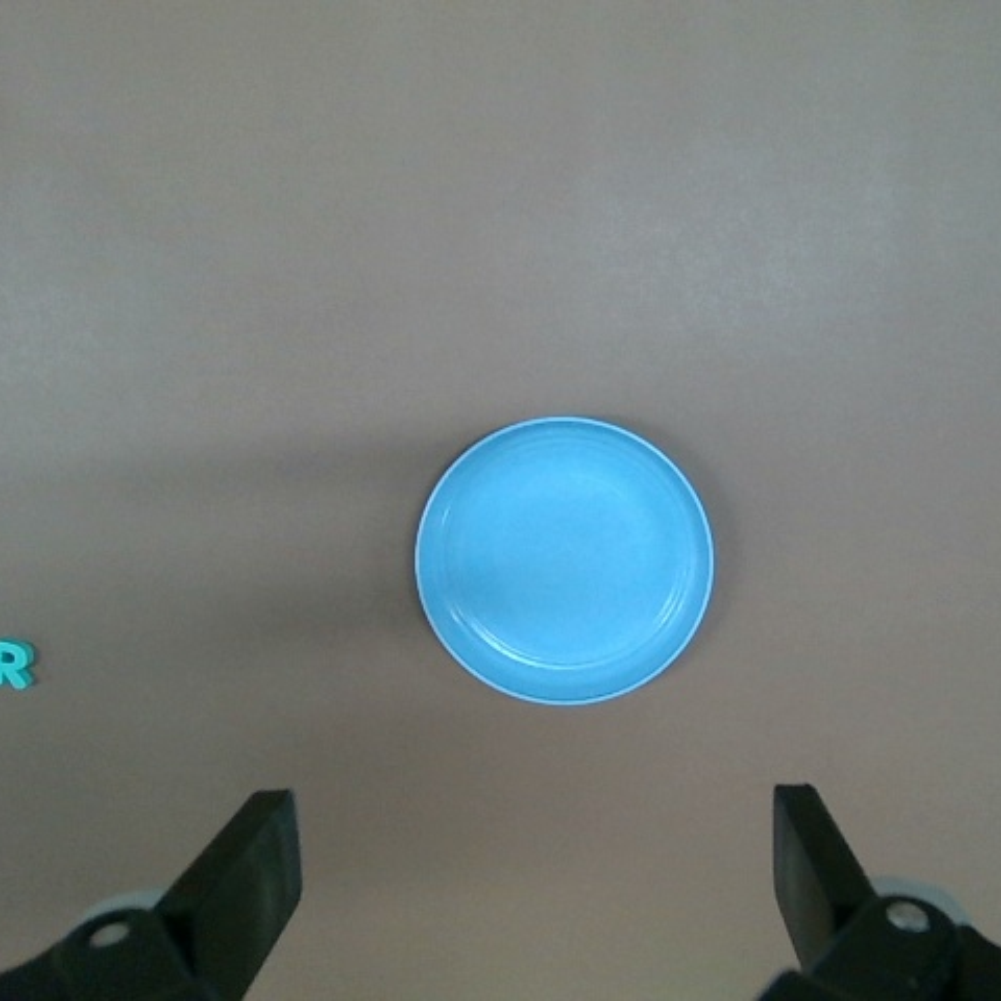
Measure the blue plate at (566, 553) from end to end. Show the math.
Actual size ≈ 19.6 cm
Edge pixels: (416, 560), (712, 560)
Size in pixels = 712 − 416 = 296 px
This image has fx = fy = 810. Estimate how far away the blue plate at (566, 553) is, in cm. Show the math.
Depth = focal length × actual size ÷ size in pixels = 810 × 19.6 ÷ 296 = 53.6 cm
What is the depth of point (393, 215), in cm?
51.0
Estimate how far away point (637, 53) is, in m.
0.490
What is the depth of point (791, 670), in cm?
57.0
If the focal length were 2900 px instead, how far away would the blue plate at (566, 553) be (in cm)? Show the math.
Depth = focal length × actual size ÷ size in pixels = 2900 × 19.6 ÷ 296 = 192.0 cm
